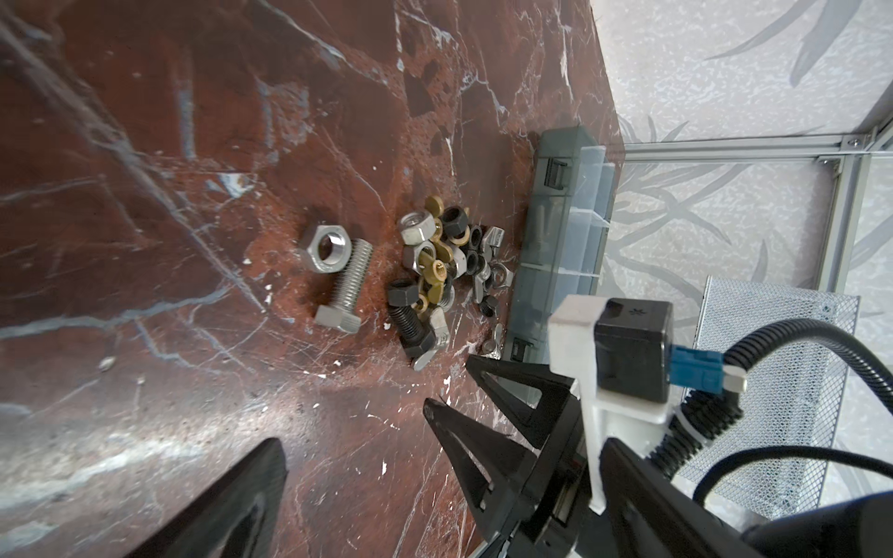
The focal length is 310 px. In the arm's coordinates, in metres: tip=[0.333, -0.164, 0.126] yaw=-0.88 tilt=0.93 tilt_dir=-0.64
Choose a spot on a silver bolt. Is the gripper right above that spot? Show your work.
Silver bolt: pixel (336, 316)
Spot straight below the gripper: (269, 344)
Error right in the picture ≈ 0.027 m
Error up in the picture ≈ 0.010 m
Picture right, in the arm's axes = (cos(yaw), sin(yaw)) = (cos(-0.88), sin(-0.88)) = (0.637, -0.771)
Picture up, in the arm's axes = (-sin(yaw), cos(yaw)) = (0.771, 0.637)
Move = error right · picture right + error up · picture up = 0.027 · (0.637, -0.771) + 0.010 · (0.771, 0.637) = (0.025, -0.014) m
Target = tip + move = (0.333, -0.164) + (0.025, -0.014) = (0.358, -0.178) m
Length of the move = √(0.025² + (-0.014)²) = 0.029 m
Lined up (within 0.02 m)? 0.029 ≥ 0.02, so no
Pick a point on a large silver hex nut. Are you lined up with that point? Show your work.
Large silver hex nut: pixel (330, 235)
Spot straight below the gripper: (269, 344)
Error right in the picture ≈ 0.036 m
Error up in the picture ≈ 0.050 m
Picture right, in the arm's axes = (cos(yaw), sin(yaw)) = (cos(-0.88), sin(-0.88)) = (0.637, -0.771)
Picture up, in the arm's axes = (-sin(yaw), cos(yaw)) = (0.771, 0.637)
Move = error right · picture right + error up · picture up = 0.036 · (0.637, -0.771) + 0.050 · (0.771, 0.637) = (0.061, 0.004) m
Target = tip + move = (0.333, -0.164) + (0.061, 0.004) = (0.394, -0.160) m
Length of the move = √(0.061² + 0.004²) = 0.061 m
Lined up (within 0.02 m)? 0.061 ≥ 0.02, so no
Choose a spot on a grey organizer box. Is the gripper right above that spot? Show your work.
Grey organizer box: pixel (565, 192)
Spot straight below the gripper: (269, 344)
Error right in the picture ≈ 0.295 m
Error up in the picture ≈ 0.064 m
Picture right, in the arm's axes = (cos(yaw), sin(yaw)) = (cos(-0.88), sin(-0.88)) = (0.637, -0.771)
Picture up, in the arm's axes = (-sin(yaw), cos(yaw)) = (0.771, 0.637)
Move = error right · picture right + error up · picture up = 0.295 · (0.637, -0.771) + 0.064 · (0.771, 0.637) = (0.237, -0.187) m
Target = tip + move = (0.333, -0.164) + (0.237, -0.187) = (0.570, -0.351) m
Length of the move = √(0.237² + (-0.187)²) = 0.302 m
Lined up (within 0.02 m)? 0.302 ≥ 0.02, so no
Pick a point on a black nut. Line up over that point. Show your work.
Black nut: pixel (404, 287)
Spot straight below the gripper: (269, 344)
Error right in the picture ≈ 0.081 m
Error up in the picture ≈ 0.012 m
Picture right, in the arm's axes = (cos(yaw), sin(yaw)) = (cos(-0.88), sin(-0.88)) = (0.637, -0.771)
Picture up, in the arm's axes = (-sin(yaw), cos(yaw)) = (0.771, 0.637)
Move = error right · picture right + error up · picture up = 0.081 · (0.637, -0.771) + 0.012 · (0.771, 0.637) = (0.061, -0.055) m
Target = tip + move = (0.333, -0.164) + (0.061, -0.055) = (0.394, -0.219) m
Length of the move = √(0.061² + (-0.055)²) = 0.082 m
Lined up before the move (within 0.02 m)? 0.082 ≥ 0.02, so no
